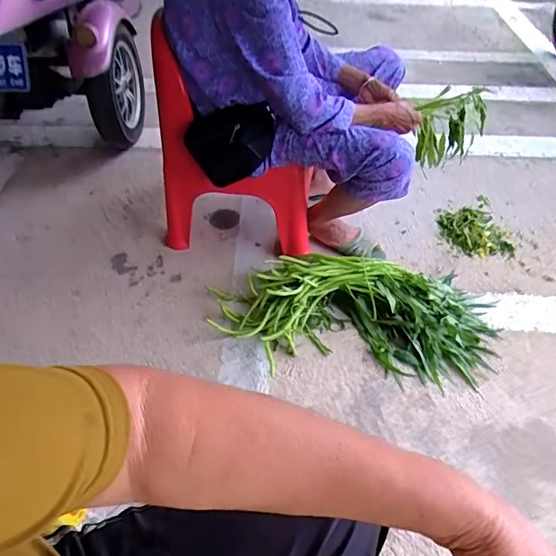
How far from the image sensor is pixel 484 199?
1522 millimetres

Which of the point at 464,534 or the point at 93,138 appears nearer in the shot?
the point at 464,534

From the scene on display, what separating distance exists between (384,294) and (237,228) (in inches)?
18.83

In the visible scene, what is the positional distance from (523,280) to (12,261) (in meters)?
1.444

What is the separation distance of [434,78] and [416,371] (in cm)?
162.7

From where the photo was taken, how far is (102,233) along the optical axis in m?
1.369

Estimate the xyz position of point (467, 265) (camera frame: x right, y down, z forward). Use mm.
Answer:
(542, -37, 1321)

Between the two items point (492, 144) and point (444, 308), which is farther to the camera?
point (492, 144)

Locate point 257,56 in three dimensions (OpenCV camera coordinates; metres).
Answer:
(-0.042, -0.442, 0.925)

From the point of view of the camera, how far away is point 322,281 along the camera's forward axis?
3.719 ft

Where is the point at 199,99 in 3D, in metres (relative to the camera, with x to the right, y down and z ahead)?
(-0.172, -0.389, 1.007)

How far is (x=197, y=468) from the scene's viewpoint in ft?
0.871

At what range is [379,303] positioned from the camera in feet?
3.732

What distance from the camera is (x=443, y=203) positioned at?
1.506 metres

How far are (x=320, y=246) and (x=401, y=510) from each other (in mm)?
1159

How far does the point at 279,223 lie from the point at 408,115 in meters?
0.422

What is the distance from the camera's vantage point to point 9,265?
4.281 feet

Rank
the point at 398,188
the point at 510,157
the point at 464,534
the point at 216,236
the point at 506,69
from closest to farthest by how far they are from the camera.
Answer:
1. the point at 464,534
2. the point at 398,188
3. the point at 216,236
4. the point at 510,157
5. the point at 506,69

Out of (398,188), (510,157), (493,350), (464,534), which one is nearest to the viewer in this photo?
(464,534)

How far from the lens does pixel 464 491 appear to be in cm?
25.9

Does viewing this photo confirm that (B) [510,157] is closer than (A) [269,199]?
No

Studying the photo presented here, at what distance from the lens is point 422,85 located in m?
2.136

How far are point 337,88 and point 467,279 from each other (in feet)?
2.059
